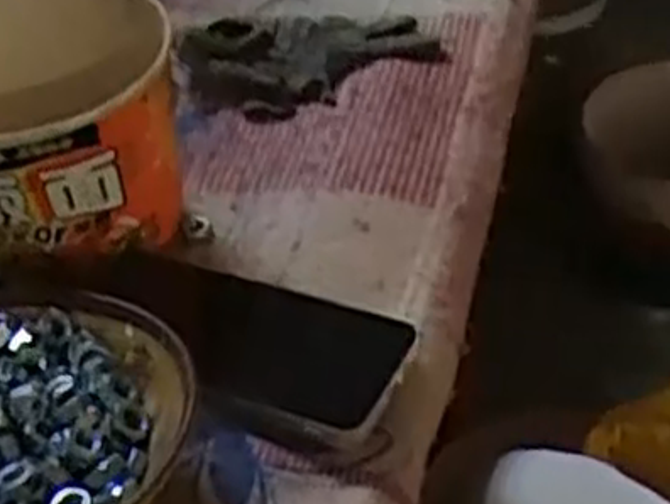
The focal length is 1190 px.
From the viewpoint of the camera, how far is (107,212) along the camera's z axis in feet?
1.884

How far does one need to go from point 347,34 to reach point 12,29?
0.227 meters

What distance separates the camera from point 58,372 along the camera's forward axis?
0.495 meters

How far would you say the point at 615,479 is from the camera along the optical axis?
567 millimetres

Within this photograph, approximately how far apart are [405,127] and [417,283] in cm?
13.8

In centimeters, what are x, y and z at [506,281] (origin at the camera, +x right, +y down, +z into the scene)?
(16.7, 2.9, 115.2)

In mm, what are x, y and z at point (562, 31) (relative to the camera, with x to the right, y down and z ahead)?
(303, -294, 1576)

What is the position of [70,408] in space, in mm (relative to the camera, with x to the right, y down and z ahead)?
(-106, 63, 478)

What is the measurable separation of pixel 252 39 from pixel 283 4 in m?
0.075

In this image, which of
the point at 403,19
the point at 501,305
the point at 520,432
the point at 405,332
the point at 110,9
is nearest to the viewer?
the point at 405,332

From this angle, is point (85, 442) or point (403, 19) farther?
point (403, 19)

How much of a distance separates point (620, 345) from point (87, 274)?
0.751m

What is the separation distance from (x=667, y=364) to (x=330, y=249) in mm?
722

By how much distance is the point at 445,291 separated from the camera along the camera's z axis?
1.930 ft

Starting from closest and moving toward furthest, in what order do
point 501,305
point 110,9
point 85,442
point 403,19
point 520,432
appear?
point 85,442 < point 110,9 < point 403,19 < point 520,432 < point 501,305

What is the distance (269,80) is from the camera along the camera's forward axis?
2.366ft

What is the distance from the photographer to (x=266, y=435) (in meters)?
0.504

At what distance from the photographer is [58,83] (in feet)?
2.099

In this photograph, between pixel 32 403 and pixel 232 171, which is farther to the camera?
pixel 232 171

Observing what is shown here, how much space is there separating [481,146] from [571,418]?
1.047 feet

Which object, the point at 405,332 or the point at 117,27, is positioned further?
the point at 117,27

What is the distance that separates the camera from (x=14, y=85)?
2.098ft

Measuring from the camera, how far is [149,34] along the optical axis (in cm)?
62.1
